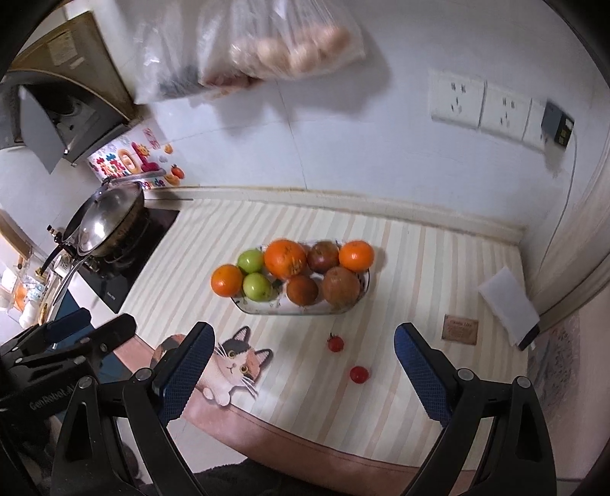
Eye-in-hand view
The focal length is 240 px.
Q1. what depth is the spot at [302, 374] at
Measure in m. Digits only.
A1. 0.37

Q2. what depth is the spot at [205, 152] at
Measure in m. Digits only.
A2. 0.55

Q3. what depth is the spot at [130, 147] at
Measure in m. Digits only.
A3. 0.61

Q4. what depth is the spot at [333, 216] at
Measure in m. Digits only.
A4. 0.56

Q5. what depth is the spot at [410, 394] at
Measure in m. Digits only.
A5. 0.31

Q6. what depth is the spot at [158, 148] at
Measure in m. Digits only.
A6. 0.59

